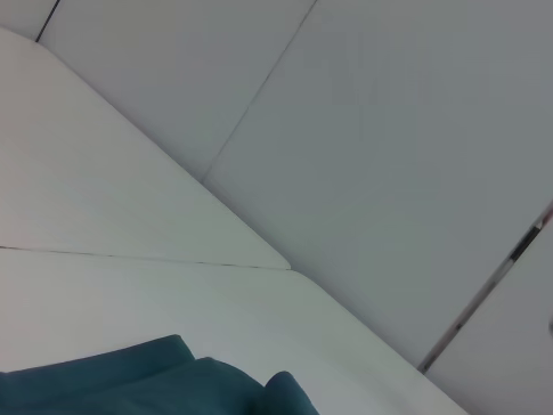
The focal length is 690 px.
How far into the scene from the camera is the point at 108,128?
2.980 ft

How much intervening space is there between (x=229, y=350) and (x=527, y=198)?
1.290 feet

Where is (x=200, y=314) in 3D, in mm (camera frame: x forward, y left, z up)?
(553, 61, -86)

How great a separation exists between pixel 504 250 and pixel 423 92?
0.661ft

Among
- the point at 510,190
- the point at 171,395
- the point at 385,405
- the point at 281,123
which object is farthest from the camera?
the point at 281,123

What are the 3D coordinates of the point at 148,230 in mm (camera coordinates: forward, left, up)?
(656, 122, -22)

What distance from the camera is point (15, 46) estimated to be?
984 millimetres

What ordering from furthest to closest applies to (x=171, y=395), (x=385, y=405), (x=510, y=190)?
(x=510, y=190) → (x=385, y=405) → (x=171, y=395)

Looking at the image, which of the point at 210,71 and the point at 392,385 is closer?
the point at 392,385

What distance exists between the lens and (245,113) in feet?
3.068

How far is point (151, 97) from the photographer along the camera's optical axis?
1.010 meters

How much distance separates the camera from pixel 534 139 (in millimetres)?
754

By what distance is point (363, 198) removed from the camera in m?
0.843

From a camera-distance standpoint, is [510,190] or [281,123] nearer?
[510,190]

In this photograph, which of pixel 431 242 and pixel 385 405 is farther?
pixel 431 242

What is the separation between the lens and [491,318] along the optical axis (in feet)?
2.499

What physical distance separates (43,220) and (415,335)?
1.490 feet

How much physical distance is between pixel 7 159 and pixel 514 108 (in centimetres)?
51.9

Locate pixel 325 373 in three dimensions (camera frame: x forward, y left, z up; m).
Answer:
(0.605, -0.043, -0.145)

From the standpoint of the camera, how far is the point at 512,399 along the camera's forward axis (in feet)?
2.452

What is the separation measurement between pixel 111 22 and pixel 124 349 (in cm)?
73.9

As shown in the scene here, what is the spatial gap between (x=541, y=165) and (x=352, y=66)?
0.825 ft

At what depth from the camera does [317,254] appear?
86.6 cm
